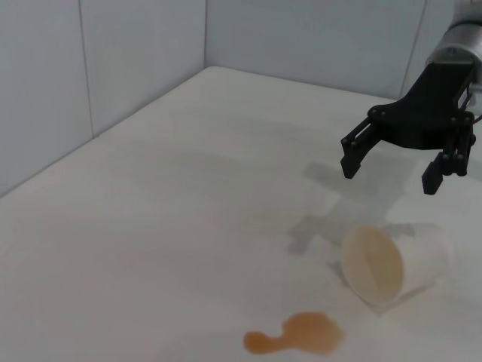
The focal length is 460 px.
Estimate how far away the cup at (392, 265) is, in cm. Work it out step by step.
True size: about 10.1 cm
Opposite edges: (341, 269), (452, 261)
Size in the image = sqrt((452 - 341)^2 + (269 - 261)^2) = 111 px
Depth = focal length * true size / size in the image = 460 * 10.1 / 111 = 41.9 cm
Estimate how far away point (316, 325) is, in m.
0.395
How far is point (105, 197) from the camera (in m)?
0.528
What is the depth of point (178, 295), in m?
0.410
